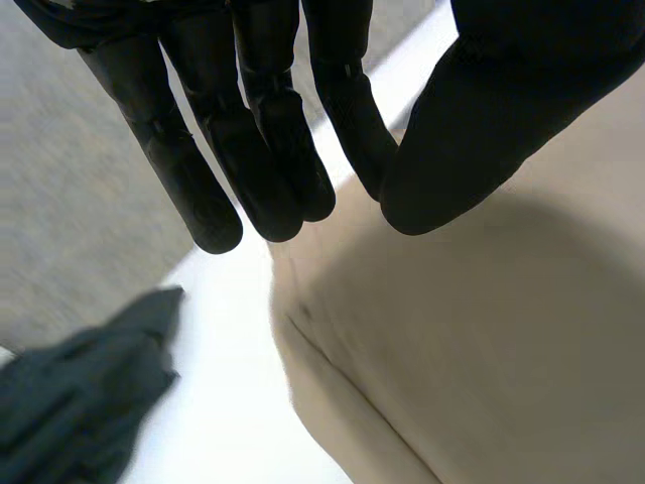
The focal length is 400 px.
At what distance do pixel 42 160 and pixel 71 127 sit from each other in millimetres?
57

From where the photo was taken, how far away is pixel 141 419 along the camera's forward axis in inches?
11.47

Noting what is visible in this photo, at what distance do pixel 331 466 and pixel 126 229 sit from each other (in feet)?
1.67

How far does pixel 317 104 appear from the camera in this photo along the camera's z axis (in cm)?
62.1

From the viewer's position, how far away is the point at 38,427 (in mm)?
252

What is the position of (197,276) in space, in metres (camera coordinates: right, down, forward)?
(-0.154, 0.038, 0.482)

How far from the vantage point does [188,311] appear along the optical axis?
410 millimetres

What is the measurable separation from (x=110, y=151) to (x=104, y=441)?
0.40 m

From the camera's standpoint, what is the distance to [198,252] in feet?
1.85

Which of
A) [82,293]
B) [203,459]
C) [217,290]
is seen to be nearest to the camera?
[203,459]

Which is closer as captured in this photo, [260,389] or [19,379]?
[260,389]

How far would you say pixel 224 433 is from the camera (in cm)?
22.6

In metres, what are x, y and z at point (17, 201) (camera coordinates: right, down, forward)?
(-0.402, -0.058, 0.515)

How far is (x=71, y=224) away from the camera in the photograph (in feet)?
1.78

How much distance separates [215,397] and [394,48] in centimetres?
59.9

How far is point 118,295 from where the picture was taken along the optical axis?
59.0 centimetres

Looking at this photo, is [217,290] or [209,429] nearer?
[209,429]

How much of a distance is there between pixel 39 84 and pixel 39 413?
16.88 inches

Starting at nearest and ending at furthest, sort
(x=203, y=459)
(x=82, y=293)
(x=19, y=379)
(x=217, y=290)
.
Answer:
(x=203, y=459) → (x=19, y=379) → (x=217, y=290) → (x=82, y=293)

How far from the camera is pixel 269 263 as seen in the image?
35.1 centimetres

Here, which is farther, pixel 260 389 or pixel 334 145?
pixel 334 145

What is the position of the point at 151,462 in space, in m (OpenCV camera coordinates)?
(-0.111, 0.141, 0.254)

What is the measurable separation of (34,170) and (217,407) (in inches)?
17.91
